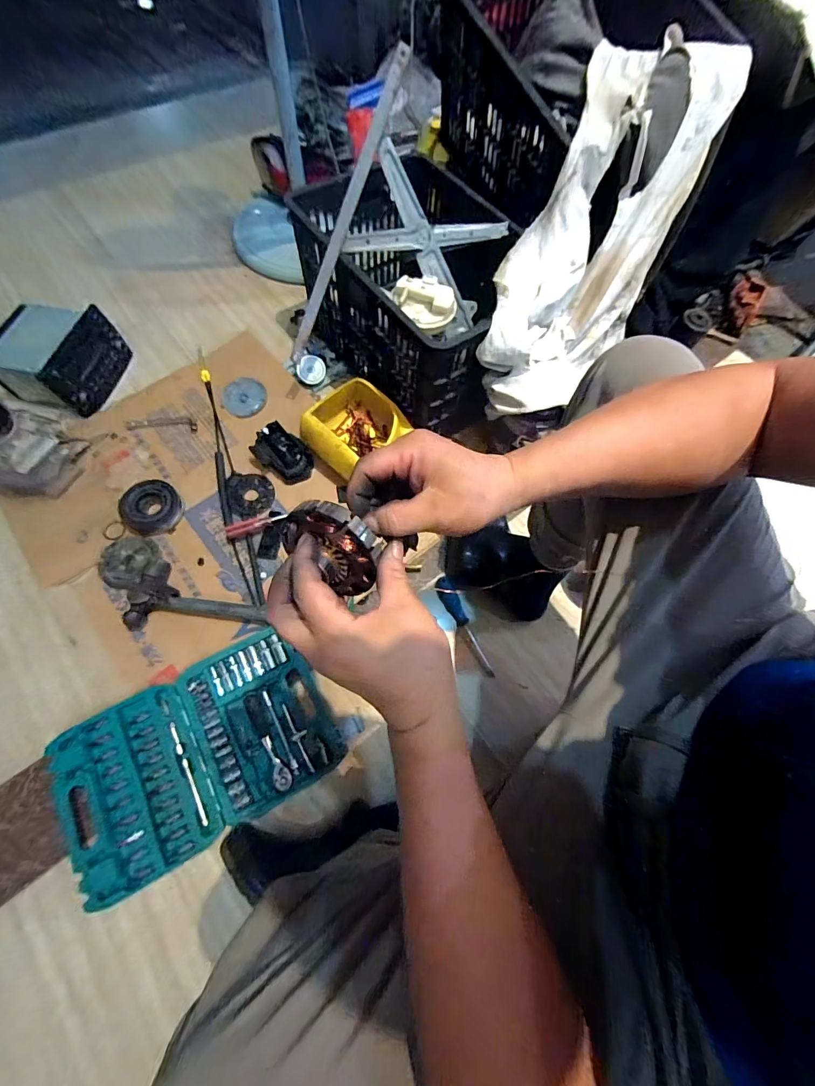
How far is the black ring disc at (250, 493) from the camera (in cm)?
80.7
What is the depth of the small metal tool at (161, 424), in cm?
86.5
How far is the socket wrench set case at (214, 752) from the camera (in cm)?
64.3
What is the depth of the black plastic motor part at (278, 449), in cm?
82.2
